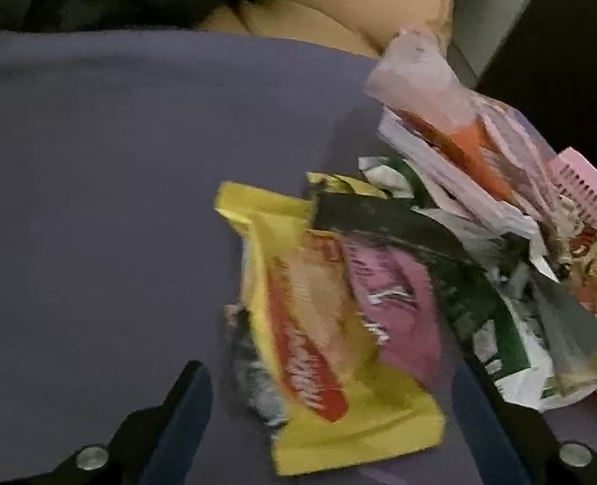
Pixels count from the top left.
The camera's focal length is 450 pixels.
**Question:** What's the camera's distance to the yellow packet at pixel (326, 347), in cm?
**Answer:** It's 16.9 cm away.

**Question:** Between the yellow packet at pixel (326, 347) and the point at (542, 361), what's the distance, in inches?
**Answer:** It comes to 3.4 in.

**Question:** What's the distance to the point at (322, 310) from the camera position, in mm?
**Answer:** The camera is 179 mm from the point at (322, 310).

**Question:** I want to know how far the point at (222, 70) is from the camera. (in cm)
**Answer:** 30.9 cm.

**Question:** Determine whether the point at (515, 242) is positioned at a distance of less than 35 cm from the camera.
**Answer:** Yes

